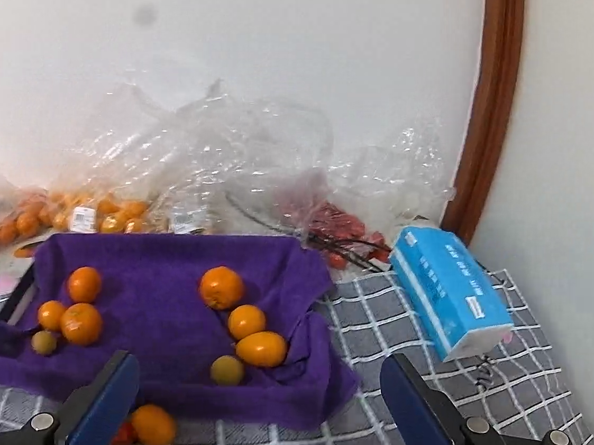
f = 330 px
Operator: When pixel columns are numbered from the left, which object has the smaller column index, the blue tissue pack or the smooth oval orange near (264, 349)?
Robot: The smooth oval orange
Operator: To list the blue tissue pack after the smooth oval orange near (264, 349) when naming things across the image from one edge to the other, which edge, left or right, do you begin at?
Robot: Left
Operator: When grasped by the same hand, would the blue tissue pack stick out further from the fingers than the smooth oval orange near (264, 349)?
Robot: Yes
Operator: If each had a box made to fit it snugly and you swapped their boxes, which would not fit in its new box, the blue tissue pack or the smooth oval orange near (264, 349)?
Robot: The blue tissue pack
